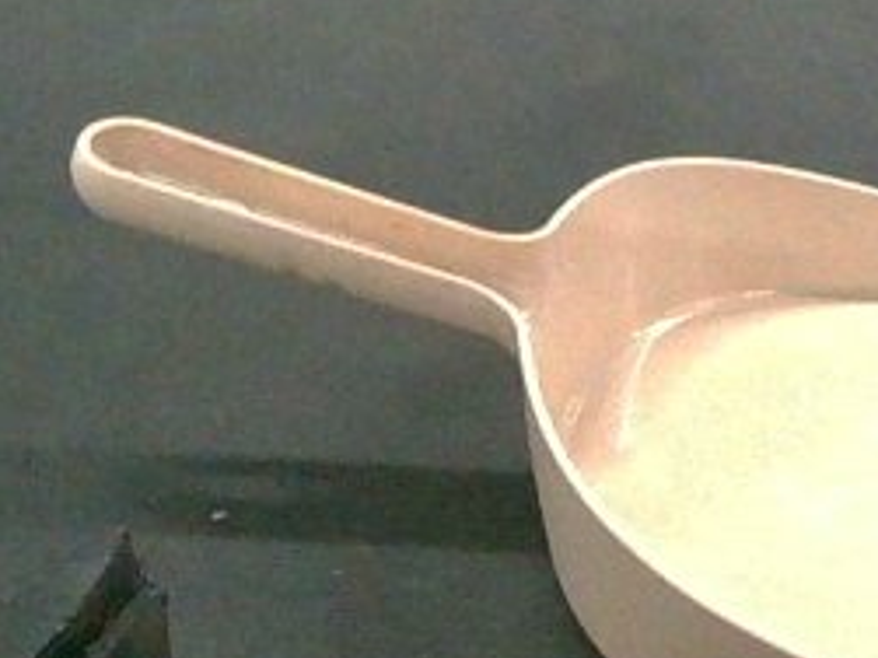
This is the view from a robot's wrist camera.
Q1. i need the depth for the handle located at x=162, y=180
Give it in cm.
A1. Roughly 38.8 cm.

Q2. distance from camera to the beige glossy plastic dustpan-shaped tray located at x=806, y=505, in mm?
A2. 416 mm, roughly.

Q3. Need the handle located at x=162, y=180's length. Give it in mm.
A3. That's around 126 mm.

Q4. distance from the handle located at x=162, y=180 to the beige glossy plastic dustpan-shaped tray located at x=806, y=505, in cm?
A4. Close to 20.6 cm.

